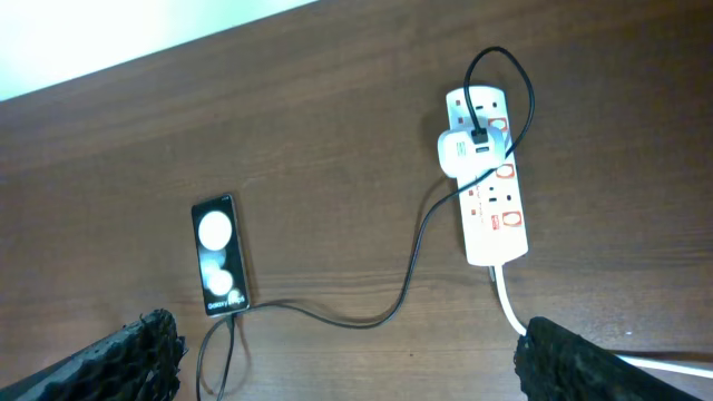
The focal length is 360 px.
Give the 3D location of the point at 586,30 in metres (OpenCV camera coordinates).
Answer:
(0.277, -0.200, 0.424)

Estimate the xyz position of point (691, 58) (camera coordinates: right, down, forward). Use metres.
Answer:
(0.369, -0.154, 0.392)

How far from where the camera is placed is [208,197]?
0.542 m

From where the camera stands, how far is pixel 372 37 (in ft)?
1.640

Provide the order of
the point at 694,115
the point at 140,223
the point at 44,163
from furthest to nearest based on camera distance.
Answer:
the point at 44,163 > the point at 140,223 > the point at 694,115

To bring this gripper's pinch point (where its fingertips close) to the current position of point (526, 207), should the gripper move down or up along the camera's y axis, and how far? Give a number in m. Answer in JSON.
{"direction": "up", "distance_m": 0.025}

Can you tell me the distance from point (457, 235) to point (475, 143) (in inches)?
4.57

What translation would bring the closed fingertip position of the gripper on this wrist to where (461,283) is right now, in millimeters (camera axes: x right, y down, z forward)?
(129, 65, 333)

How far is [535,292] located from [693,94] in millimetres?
272

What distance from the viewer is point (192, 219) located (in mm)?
539

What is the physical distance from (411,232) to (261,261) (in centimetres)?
21.3

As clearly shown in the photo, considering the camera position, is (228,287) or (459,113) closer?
(459,113)

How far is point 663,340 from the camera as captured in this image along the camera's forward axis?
1.208 feet

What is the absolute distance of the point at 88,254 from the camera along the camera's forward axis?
595 millimetres

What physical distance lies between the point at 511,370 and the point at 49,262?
740 mm

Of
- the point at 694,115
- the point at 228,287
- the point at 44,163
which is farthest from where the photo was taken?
the point at 44,163

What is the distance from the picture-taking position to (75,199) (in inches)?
24.42

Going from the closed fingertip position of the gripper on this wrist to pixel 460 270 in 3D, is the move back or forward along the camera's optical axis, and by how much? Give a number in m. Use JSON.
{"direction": "forward", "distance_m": 0.335}

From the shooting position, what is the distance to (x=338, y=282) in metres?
0.470

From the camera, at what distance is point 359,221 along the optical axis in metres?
0.472

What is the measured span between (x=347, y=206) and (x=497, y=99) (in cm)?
22.4

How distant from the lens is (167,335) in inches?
3.55

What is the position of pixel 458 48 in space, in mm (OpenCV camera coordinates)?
(136, -195, 465)

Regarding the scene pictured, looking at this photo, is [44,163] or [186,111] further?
[44,163]

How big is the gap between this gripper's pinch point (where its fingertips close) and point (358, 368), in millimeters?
396

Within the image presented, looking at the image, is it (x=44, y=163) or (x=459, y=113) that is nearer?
(x=459, y=113)

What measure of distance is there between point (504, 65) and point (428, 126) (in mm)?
118
